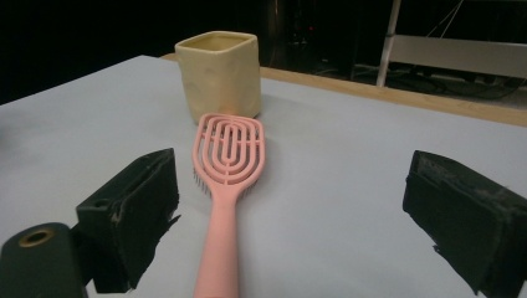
The estimated width of the cup is 0.097 m.
The camera sees the brush at a depth of 0.262 m.
